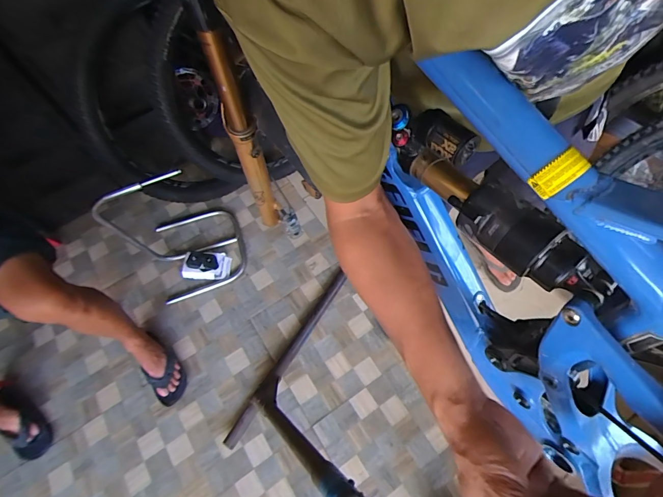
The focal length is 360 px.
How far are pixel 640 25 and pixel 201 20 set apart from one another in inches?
17.50

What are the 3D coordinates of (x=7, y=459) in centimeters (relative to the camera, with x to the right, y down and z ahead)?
(-98.3, 63.8, 110.1)

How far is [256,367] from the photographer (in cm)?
116.7

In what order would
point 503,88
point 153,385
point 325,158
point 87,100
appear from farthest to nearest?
point 153,385 → point 87,100 → point 325,158 → point 503,88

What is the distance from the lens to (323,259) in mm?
1324

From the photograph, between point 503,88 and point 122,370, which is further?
point 122,370

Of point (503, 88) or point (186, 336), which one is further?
point (186, 336)

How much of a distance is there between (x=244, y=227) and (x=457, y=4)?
1.247m

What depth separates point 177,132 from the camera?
3.689ft

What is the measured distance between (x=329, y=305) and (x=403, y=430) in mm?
435

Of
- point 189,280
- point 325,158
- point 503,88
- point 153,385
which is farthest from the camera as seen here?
point 189,280

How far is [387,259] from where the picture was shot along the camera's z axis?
37.0 centimetres

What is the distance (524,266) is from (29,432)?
1.443 meters

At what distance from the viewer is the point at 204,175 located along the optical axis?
1397 millimetres

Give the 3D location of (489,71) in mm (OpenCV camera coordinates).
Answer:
(116, -130, 267)

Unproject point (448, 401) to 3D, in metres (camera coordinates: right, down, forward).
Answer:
(0.106, 0.138, 0.329)

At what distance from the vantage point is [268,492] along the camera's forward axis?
3.351ft

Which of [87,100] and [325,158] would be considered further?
[87,100]

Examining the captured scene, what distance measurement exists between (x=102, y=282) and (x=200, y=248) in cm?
36.4

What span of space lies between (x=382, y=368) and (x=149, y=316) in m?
0.815

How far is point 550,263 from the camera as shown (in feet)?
0.976

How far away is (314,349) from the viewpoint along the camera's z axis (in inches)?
46.10

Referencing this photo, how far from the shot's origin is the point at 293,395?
113.4 cm
